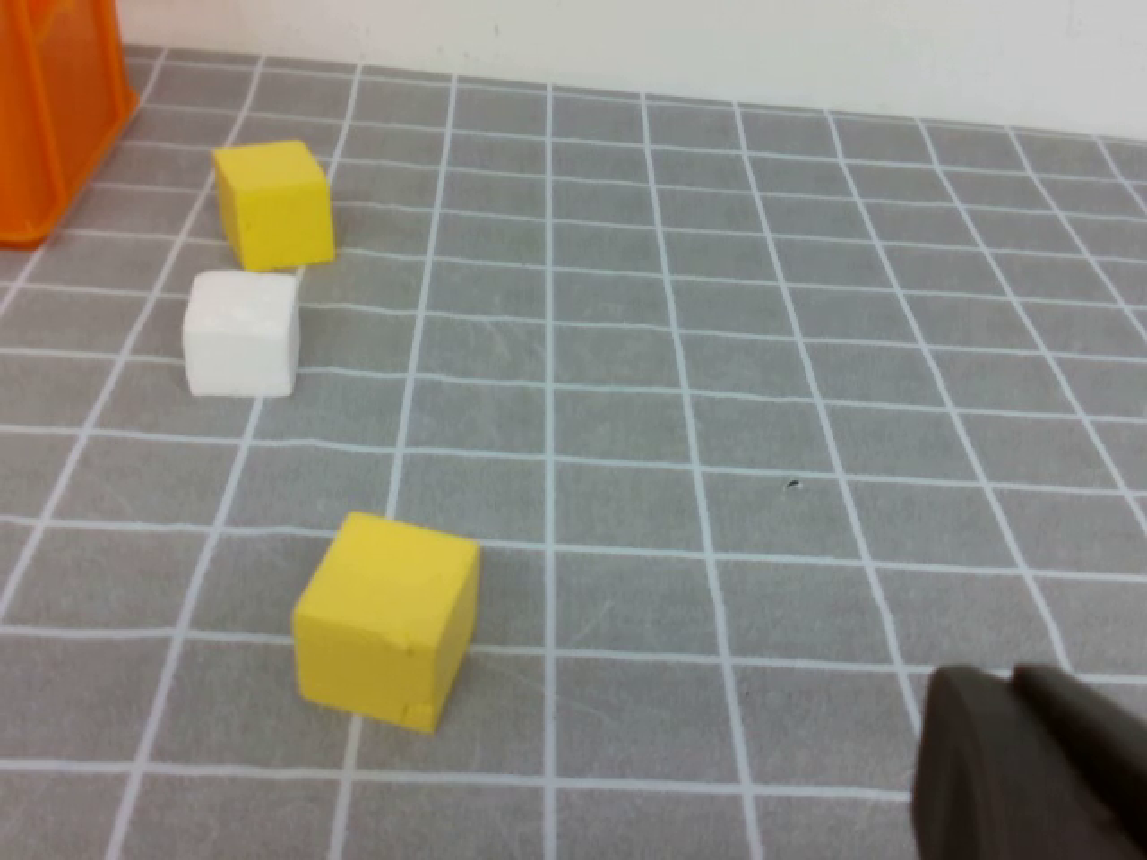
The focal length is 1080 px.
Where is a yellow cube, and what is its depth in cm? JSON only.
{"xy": [388, 608], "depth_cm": 25.2}
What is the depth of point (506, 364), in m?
0.39
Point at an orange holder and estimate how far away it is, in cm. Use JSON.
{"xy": [68, 99], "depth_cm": 41.2}
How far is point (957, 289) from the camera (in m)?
0.46
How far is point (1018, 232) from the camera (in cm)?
50.5
